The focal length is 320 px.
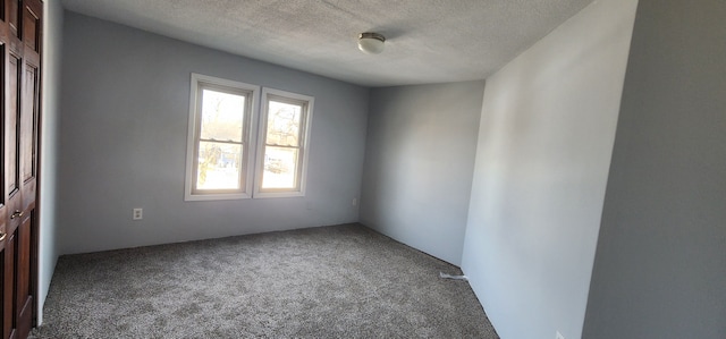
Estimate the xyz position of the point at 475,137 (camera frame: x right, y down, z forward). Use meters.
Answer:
(1.24, -0.35, 3.54)

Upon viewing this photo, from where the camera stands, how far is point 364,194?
16.3 ft

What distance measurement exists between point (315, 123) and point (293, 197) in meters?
1.06

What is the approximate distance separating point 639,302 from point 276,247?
10.4 feet

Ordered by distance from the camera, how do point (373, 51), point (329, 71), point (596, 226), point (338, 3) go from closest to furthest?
point (596, 226)
point (338, 3)
point (373, 51)
point (329, 71)

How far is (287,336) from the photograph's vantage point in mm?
2121

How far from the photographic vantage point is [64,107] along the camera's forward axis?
9.04 feet

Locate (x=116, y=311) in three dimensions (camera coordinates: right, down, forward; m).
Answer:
(-1.68, 0.96, 2.19)

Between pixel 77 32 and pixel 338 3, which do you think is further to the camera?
pixel 77 32

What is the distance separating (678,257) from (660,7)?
1.07 metres

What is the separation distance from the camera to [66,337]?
190 cm

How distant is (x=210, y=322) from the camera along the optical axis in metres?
2.18

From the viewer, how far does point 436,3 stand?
1.89m

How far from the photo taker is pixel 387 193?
4.57 meters

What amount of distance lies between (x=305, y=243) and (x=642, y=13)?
11.6ft

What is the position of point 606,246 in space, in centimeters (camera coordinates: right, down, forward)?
(108, 34, 144)

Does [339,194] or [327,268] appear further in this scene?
[339,194]

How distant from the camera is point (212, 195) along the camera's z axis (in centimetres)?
368

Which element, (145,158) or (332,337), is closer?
(332,337)

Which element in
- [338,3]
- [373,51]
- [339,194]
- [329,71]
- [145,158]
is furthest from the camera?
[339,194]

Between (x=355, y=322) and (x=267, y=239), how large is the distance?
192 centimetres

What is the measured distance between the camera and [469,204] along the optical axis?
3.58 metres

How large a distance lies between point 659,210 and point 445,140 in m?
2.49
